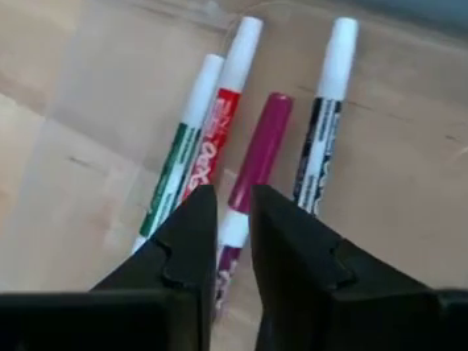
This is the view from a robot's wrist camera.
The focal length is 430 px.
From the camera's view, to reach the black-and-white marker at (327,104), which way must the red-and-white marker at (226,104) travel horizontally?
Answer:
right
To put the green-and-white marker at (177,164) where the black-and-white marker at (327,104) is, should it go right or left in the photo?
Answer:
right
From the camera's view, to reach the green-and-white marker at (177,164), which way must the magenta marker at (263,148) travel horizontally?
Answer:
left
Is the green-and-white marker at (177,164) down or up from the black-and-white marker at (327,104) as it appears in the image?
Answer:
down
